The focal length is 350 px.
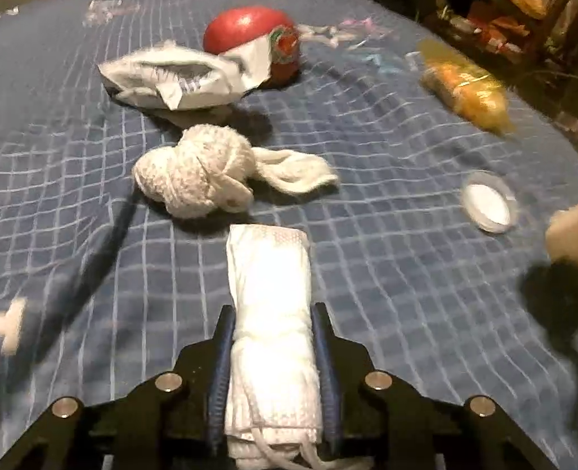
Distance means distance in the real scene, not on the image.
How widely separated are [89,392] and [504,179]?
10.15 inches

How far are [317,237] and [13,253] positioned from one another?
5.77 inches

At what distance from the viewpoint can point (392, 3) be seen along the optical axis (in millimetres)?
1078

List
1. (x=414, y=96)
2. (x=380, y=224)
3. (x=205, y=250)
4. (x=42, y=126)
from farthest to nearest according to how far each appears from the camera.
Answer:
(x=414, y=96) → (x=42, y=126) → (x=380, y=224) → (x=205, y=250)

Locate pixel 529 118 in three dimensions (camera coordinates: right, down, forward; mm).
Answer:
(260, -124, 290)

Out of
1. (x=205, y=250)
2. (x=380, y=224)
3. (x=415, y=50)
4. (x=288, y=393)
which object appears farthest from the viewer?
(x=415, y=50)

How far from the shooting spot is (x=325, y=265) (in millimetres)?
147

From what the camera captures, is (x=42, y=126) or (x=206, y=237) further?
(x=42, y=126)

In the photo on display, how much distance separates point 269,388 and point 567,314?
174 millimetres

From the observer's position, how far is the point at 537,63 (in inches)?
37.26

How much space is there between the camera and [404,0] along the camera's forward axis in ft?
3.48

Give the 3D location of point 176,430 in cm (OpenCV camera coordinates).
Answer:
(-2.3, 4.1, 6.2)

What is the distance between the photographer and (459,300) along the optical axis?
0.14 meters

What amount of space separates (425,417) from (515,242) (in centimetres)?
15.8

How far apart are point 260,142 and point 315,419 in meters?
0.16

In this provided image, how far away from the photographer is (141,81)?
184mm

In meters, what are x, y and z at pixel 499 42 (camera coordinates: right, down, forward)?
(0.727, -0.654, 0.885)

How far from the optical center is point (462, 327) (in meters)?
0.13

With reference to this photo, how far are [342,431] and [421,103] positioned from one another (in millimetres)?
260

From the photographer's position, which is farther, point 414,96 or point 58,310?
point 414,96

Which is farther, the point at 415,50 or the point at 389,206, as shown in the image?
the point at 415,50

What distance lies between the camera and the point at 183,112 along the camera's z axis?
190 millimetres

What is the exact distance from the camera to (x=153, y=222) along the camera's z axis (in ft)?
0.49
